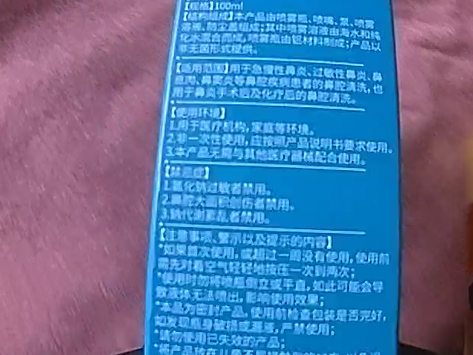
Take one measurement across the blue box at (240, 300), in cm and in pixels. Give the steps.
True span ≈ 4.4 cm
Opposite edges: (146, 296), (399, 307)
Apparent span = √((399 − 146)² + (307 − 296)²) = 253 px
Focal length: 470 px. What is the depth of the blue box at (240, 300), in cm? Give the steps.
Distance = focal length × true span ÷ apparent span = 470 × 4.4 ÷ 253 = 8.2 cm
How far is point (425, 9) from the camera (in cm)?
20.5
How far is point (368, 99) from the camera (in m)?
0.084
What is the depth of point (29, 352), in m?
0.148
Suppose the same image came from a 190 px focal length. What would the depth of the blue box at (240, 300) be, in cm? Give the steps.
Distance = focal length × true span ÷ apparent span = 190 × 4.4 ÷ 253 = 3.3 cm
